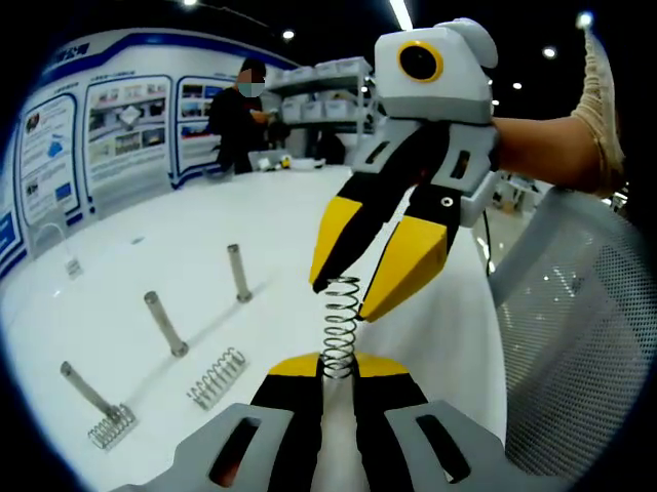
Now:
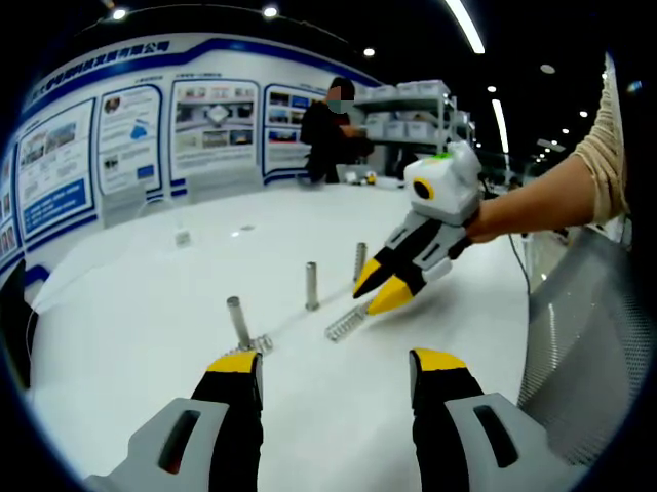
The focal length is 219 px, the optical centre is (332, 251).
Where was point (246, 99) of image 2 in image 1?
[158, 96]
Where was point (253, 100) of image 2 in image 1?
[165, 96]
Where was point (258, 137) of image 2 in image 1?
[170, 135]
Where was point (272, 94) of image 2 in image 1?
[185, 87]
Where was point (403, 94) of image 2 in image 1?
[322, 74]
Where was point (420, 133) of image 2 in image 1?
[339, 112]
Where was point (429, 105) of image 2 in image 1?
[349, 83]
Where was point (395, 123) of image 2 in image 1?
[313, 104]
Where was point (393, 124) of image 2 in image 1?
[311, 105]
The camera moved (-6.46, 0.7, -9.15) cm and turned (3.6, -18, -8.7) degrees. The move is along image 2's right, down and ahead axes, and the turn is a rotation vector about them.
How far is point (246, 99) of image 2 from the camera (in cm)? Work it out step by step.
Match in image 1: (158, 96)
Lens distortion: too large to triangulate
Estimated depth: about 173.1 cm
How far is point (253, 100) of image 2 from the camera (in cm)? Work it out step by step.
Match in image 1: (165, 96)
Lens distortion: too large to triangulate
Estimated depth: about 178.0 cm
